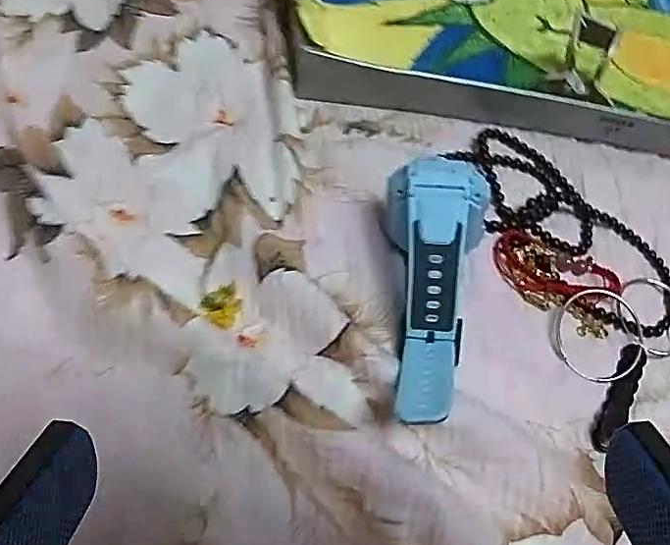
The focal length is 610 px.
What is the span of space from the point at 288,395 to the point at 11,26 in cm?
28.2

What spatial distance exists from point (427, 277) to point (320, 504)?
0.306 feet

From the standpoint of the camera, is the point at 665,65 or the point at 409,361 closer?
the point at 409,361

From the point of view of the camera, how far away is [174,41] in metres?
0.316

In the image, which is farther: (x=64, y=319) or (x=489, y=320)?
(x=489, y=320)

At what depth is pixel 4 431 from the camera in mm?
199

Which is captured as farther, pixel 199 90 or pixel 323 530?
pixel 199 90

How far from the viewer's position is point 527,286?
273 millimetres

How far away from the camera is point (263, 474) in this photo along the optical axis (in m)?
0.206

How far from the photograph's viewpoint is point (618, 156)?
12.81 inches

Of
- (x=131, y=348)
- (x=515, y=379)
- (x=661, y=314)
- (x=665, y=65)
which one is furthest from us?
(x=665, y=65)

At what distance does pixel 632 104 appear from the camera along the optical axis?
1.158ft

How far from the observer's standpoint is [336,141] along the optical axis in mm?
300

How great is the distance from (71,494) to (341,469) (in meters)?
0.125

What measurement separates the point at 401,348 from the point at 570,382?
0.261 feet

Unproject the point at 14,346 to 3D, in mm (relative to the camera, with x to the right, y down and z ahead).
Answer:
(-129, 30, 217)

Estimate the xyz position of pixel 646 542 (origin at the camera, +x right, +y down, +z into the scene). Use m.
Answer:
(0.053, 0.047, 0.086)

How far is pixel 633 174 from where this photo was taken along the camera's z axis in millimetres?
320

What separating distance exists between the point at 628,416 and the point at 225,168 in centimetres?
21.9

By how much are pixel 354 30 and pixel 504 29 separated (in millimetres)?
106

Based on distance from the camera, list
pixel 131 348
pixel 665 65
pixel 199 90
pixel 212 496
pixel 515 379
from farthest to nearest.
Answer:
1. pixel 665 65
2. pixel 199 90
3. pixel 515 379
4. pixel 131 348
5. pixel 212 496

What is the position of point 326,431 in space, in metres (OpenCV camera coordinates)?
(-0.003, 0.055, 0.205)

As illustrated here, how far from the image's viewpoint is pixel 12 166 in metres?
0.237
